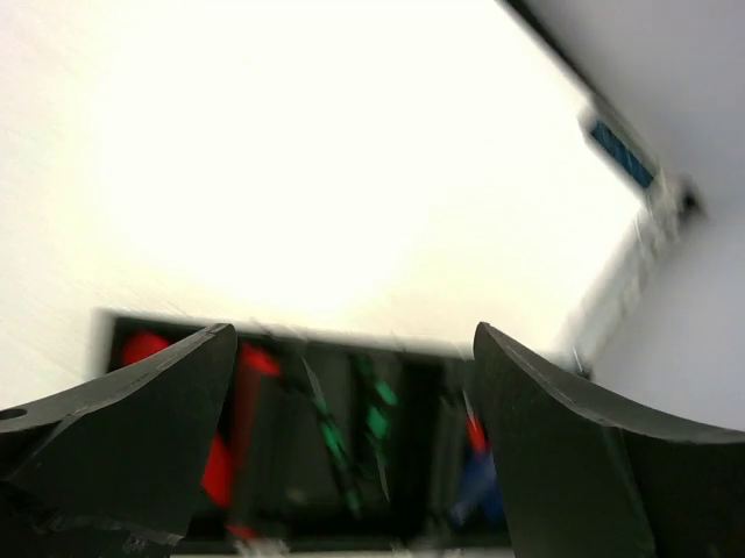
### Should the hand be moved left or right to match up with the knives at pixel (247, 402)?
left

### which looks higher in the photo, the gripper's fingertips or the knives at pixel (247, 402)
the gripper's fingertips

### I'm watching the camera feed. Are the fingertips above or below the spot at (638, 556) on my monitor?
above

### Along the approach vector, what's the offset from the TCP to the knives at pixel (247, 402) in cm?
4.1

